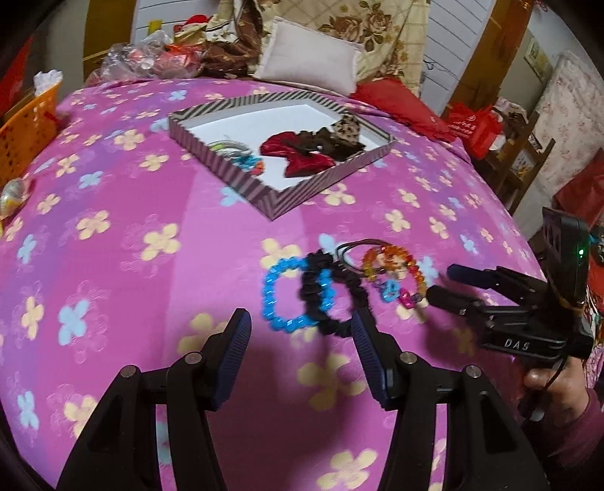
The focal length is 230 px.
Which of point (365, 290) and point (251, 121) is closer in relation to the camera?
point (365, 290)

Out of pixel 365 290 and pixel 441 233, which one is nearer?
pixel 365 290

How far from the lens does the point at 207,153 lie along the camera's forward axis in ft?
0.722

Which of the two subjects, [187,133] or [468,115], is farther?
[468,115]

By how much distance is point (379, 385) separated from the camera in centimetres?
6.7

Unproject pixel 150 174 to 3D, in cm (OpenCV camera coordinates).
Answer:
(-17.6, -9.2, 21.6)

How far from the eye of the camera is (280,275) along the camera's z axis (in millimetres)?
186

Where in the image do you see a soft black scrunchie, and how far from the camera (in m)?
[335,298], 0.187 m

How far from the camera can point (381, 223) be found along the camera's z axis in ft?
0.864

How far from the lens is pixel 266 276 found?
17.5cm

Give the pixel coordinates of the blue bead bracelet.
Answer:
[290,295]

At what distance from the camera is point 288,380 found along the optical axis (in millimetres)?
139

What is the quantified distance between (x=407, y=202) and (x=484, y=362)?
0.243 meters

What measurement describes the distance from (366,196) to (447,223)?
0.154m

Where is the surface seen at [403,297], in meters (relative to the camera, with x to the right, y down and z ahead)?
(0.096, 0.041, 0.204)

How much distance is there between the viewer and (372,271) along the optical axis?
20.8 cm

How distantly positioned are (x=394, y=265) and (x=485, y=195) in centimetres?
56.0

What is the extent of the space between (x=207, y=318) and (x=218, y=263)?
0.155ft

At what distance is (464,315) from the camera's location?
144 mm
